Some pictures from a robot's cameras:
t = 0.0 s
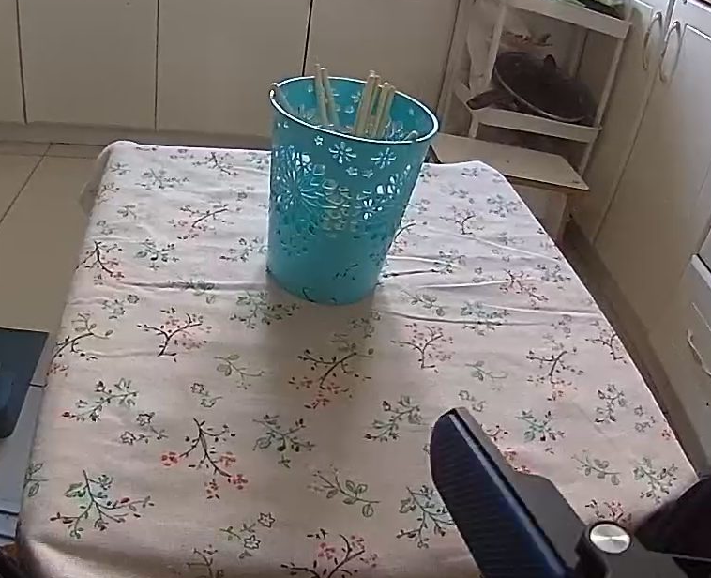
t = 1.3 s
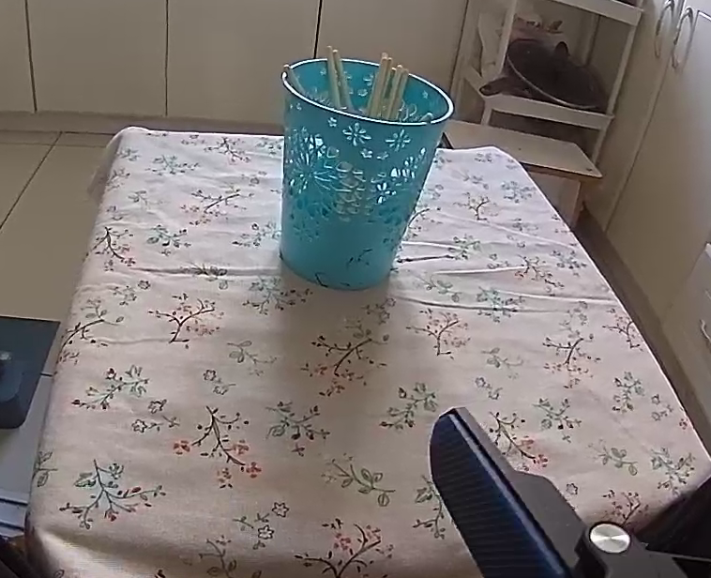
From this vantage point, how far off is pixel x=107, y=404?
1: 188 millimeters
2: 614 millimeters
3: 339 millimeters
3
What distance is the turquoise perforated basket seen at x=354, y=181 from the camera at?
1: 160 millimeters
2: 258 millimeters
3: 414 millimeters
3
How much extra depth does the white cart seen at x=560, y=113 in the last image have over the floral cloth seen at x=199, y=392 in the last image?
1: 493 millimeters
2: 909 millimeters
2
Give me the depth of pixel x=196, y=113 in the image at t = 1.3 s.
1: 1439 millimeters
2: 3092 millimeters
1
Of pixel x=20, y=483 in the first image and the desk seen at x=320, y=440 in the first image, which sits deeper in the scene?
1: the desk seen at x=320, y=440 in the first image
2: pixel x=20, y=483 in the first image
2
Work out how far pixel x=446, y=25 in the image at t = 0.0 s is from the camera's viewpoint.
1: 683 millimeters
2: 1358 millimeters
2
